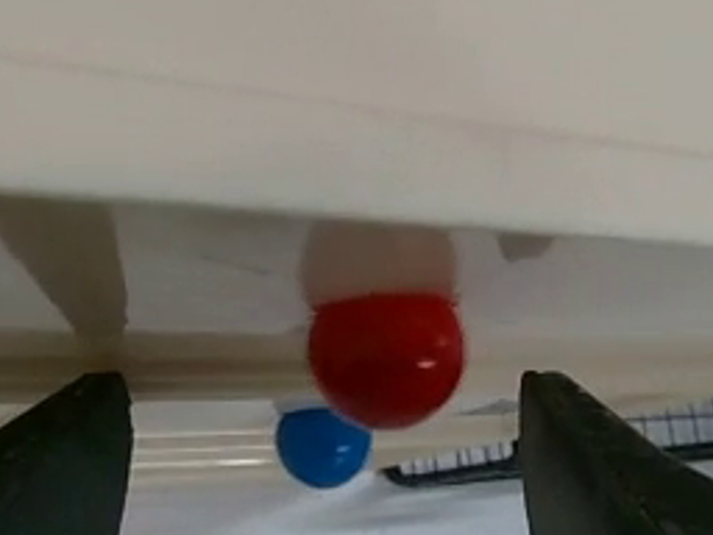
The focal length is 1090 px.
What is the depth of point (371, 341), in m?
0.124
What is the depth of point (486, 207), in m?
0.091
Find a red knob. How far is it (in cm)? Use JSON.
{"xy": [385, 355], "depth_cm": 12.5}
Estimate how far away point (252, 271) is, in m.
0.107
